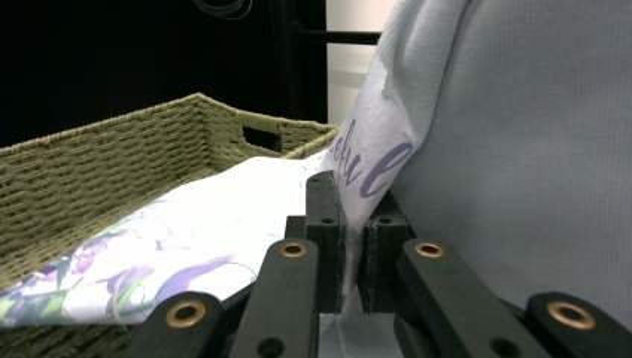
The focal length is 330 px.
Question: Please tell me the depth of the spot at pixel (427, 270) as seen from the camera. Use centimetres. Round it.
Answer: 7cm

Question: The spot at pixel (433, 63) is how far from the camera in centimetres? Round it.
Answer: 8cm

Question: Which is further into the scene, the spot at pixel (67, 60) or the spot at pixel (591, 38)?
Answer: The spot at pixel (67, 60)

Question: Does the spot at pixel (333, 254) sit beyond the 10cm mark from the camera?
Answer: No

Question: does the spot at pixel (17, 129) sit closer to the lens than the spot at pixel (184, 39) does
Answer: Yes

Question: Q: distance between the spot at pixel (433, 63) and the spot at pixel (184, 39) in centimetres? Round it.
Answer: 136cm

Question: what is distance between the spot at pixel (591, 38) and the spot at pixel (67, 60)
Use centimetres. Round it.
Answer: 125cm

